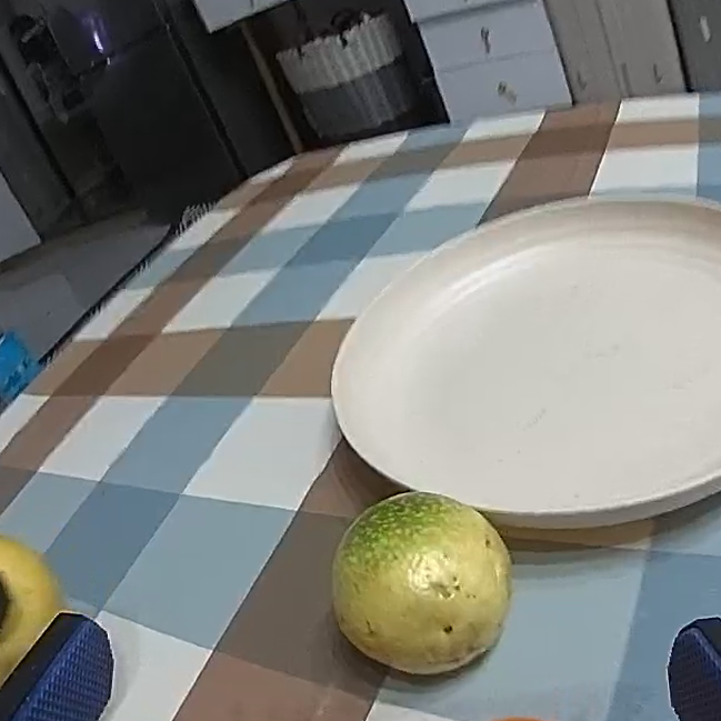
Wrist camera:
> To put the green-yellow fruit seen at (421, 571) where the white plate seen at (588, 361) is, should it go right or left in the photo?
right
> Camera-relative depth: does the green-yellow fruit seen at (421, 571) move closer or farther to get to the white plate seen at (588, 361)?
farther
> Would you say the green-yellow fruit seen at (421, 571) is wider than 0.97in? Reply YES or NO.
YES
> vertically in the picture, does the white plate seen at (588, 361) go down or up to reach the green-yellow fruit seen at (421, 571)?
down
